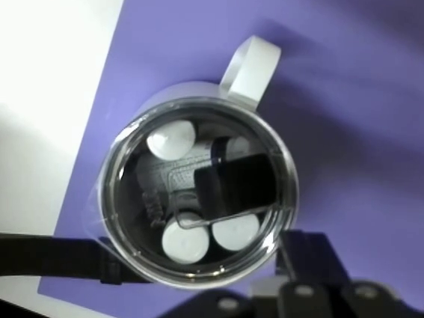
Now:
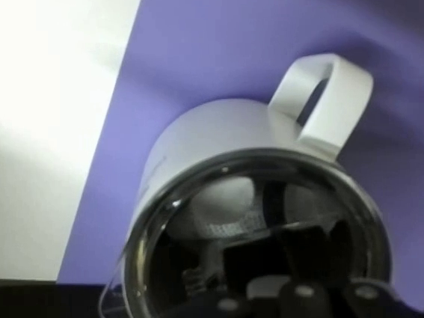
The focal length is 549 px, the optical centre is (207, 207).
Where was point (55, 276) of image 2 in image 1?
[52, 231]
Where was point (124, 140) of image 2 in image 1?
[108, 117]
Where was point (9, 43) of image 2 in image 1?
[18, 39]
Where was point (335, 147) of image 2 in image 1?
[252, 101]
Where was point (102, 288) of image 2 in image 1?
[91, 242]
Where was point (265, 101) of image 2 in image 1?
[218, 82]
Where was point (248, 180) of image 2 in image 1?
[186, 126]
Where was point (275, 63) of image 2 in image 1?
[228, 55]
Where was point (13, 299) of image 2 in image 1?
[17, 249]
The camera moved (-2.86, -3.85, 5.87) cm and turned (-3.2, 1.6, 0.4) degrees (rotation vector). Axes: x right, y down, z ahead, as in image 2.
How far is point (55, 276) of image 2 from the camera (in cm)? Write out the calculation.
In image 1: (52, 231)
Lens distortion: small
With the camera's turn undone = (52, 231) rotated by (3.2, -1.6, -0.4) degrees = (36, 202)
Disparity in y = 202 - 276 = -74 px
Pixels from centre = 202 - 207 = -5 px
Depth = (focal length * move down - pixels from centre * move ahead) / disparity = (549 * (-3.85) - (-5) * 5.87) / (-74) = (-2113.65 - (-29.35)) / (-74) = -2084.3 / (-74) = 28.2 cm
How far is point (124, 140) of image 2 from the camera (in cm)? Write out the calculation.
In image 1: (108, 117)
Lens distortion: small
With the camera's turn undone = (108, 117) rotated by (3.2, -1.6, -0.4) degrees = (90, 85)
Disparity in y = 85 - 140 = -55 px
Pixels from centre = 85 - 207 = -122 px
Depth = (focal length * move down - pixels from centre * move ahead) / disparity = (549 * (-3.85) - (-122) * 5.87) / (-55) = (-2113.65 - (-716.14)) / (-55) = -1397.51 / (-55) = 25.4 cm
